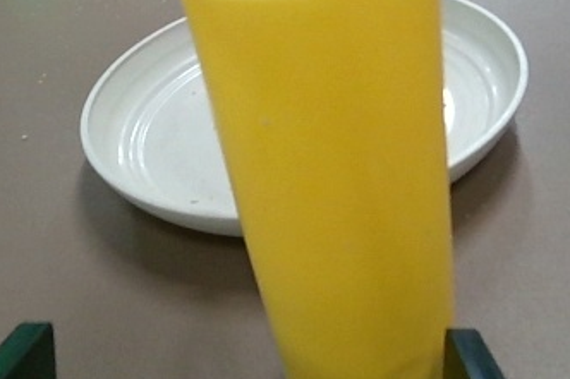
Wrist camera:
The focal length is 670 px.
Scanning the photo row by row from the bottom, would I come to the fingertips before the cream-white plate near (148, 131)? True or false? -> True.
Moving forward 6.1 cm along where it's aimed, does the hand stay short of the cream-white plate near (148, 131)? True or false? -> True.
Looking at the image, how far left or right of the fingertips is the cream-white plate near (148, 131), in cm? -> Left by 5.7 cm.
